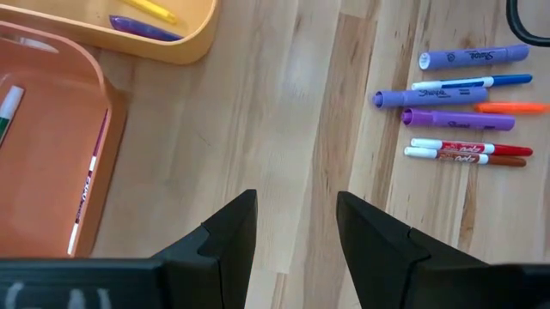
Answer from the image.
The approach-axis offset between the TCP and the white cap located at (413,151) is 18.0 centimetres.
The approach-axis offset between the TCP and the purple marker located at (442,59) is 21.3 centimetres.
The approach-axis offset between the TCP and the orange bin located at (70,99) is 16.2 centimetres.
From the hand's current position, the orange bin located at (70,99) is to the left.
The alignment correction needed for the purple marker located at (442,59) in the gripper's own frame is 16.3 centimetres to the right and 5.3 centimetres up.
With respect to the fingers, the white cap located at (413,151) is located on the right.
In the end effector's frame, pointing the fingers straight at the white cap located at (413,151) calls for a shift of 13.3 centimetres to the right and 3.9 centimetres down.
